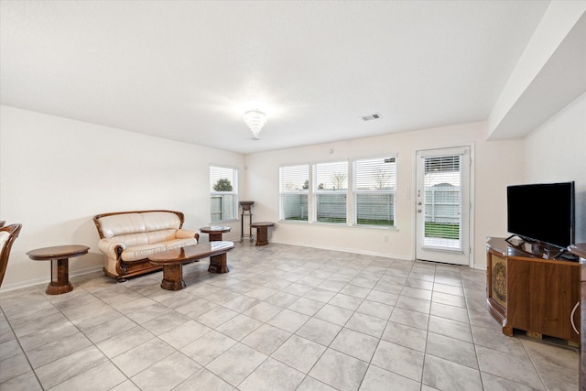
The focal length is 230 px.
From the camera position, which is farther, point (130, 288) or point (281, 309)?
point (130, 288)

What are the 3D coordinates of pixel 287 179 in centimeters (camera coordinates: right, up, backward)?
(-13, 44, -620)

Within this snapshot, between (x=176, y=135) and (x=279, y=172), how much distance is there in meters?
2.60

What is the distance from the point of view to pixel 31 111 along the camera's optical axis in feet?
11.1

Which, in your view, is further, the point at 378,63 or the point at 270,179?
the point at 270,179

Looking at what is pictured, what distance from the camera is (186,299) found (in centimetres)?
286

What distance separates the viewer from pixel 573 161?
2213mm

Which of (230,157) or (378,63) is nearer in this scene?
(378,63)

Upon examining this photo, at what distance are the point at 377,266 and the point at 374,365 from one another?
2511 millimetres

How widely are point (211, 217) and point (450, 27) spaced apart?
5.62 metres

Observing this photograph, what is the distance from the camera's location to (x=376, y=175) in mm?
4898

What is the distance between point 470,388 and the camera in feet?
4.99

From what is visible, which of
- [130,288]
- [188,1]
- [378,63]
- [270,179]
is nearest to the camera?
[188,1]

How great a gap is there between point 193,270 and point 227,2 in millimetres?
3830

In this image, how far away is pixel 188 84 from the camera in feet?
8.55

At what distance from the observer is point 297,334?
6.97 ft

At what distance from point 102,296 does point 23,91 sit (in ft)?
8.65

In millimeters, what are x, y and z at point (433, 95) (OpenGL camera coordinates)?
(1738, 1234, -2871)

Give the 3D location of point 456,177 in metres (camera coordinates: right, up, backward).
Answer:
(2.90, 0.32, -4.11)

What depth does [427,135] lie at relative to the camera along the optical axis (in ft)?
14.1

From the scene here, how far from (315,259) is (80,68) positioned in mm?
4263

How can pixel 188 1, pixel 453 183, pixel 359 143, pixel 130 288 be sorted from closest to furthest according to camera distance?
pixel 188 1, pixel 130 288, pixel 453 183, pixel 359 143

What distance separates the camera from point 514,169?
367 cm
